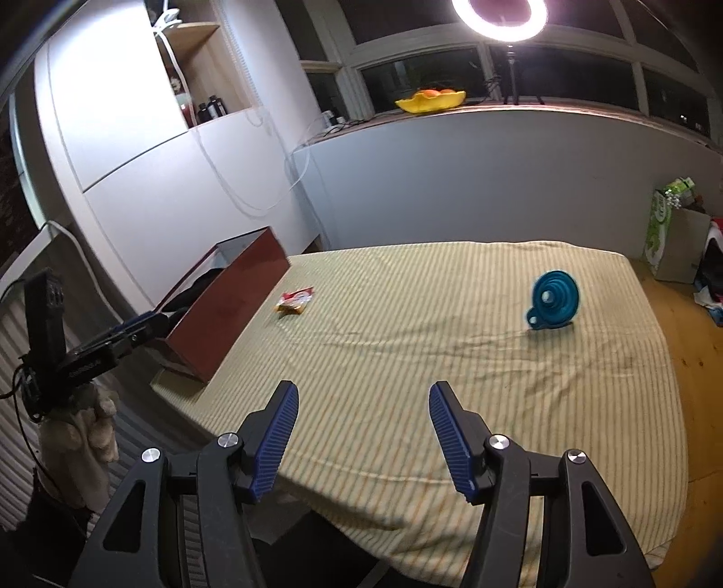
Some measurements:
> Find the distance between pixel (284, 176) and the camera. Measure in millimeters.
About 790 mm.
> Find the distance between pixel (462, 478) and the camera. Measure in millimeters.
About 69 mm.
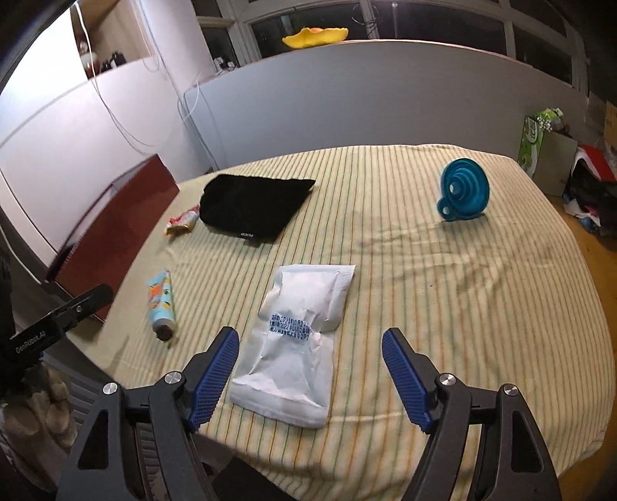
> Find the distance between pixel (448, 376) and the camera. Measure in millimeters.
About 70 mm.
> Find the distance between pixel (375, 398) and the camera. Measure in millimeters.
About 132 mm.
